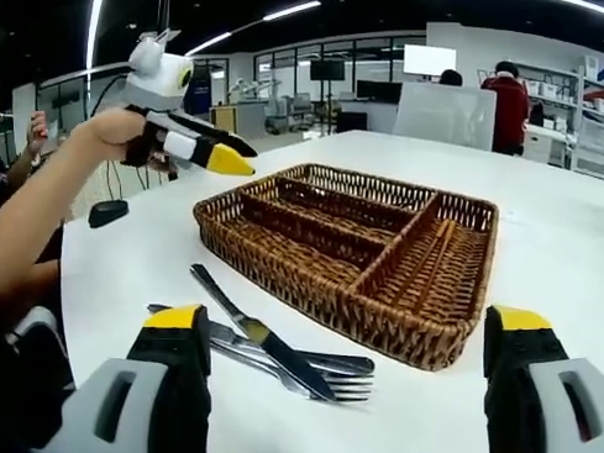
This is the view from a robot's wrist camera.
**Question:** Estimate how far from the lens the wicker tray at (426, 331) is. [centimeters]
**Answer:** Looks like 14.9 cm.

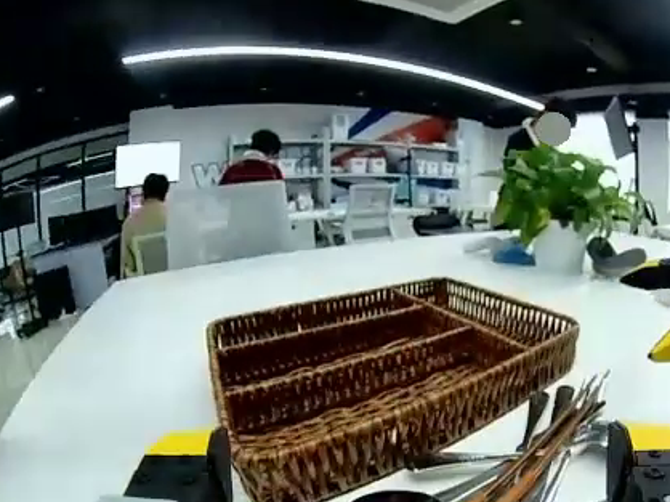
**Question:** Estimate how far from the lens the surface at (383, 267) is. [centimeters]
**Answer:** Looks like 82.9 cm.

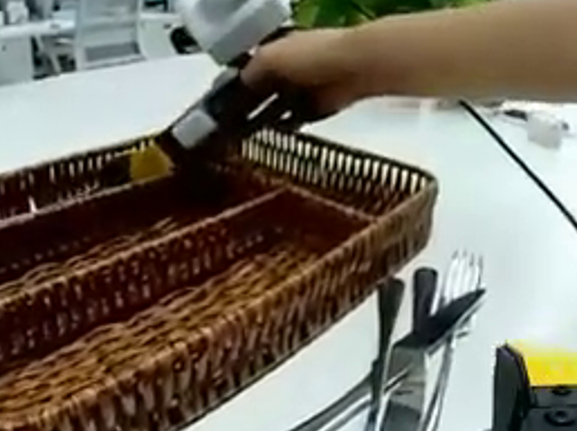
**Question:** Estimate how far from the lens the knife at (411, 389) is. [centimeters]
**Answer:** Looks like 23.5 cm.

